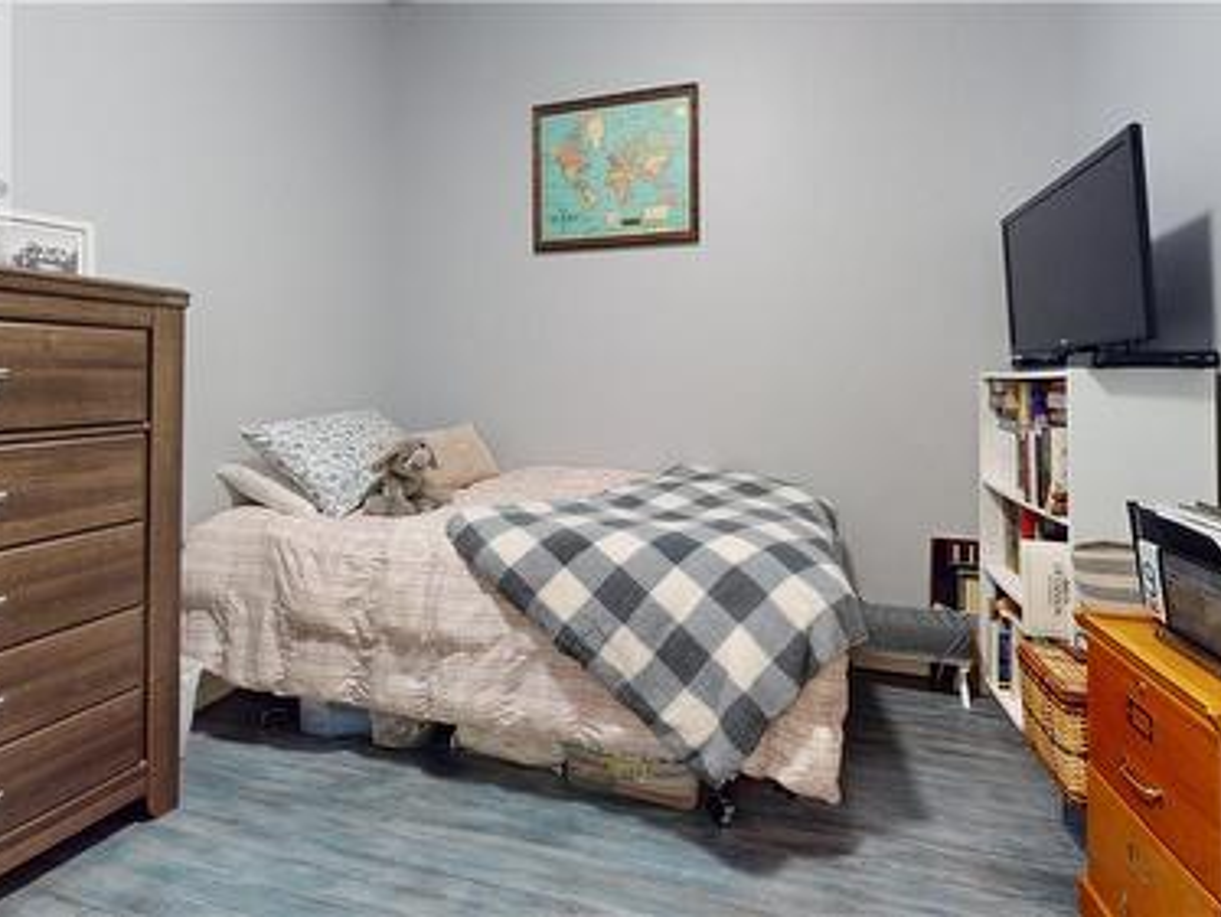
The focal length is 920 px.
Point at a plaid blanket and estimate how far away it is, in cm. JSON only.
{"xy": [680, 598], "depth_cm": 210.2}
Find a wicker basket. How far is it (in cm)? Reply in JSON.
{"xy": [1056, 713], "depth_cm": 205.8}
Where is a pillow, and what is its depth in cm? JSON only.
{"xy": [328, 455], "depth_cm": 287.7}
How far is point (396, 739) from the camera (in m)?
2.501
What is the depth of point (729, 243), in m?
3.436
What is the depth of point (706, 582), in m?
2.109
